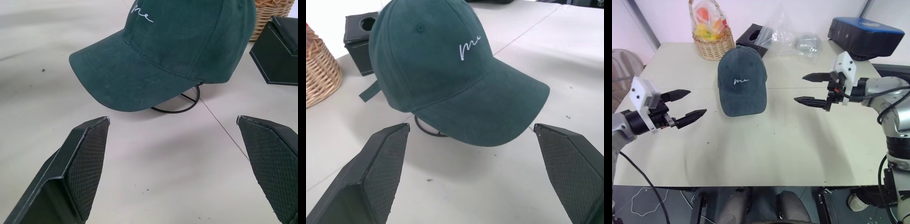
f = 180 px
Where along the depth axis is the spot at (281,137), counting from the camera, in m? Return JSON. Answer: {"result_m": 0.069}
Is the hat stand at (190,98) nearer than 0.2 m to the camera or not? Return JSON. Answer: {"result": false}
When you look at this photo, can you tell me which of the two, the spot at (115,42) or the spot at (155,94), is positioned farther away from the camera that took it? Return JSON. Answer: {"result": "spot at (115,42)"}
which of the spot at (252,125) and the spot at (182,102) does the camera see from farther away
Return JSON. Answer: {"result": "spot at (182,102)"}
